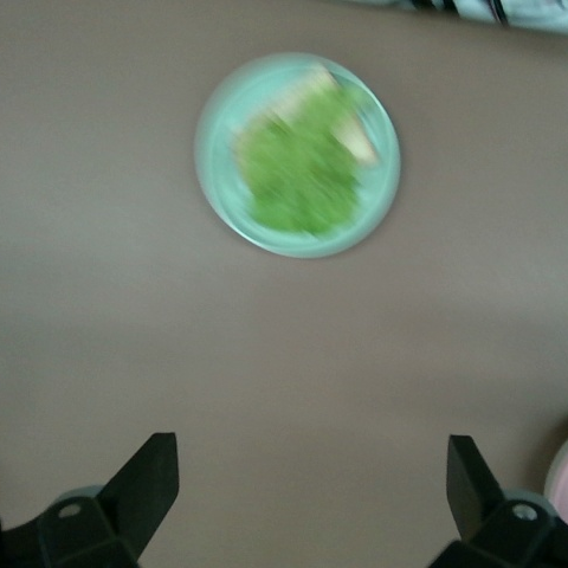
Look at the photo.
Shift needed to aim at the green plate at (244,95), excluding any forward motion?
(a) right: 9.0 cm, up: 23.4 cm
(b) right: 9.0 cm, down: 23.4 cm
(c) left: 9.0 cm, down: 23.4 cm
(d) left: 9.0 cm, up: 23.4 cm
d
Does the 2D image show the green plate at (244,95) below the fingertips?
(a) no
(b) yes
a
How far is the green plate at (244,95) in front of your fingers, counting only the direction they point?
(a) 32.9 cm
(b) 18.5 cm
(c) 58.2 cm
a
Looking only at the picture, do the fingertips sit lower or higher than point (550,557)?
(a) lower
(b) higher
b
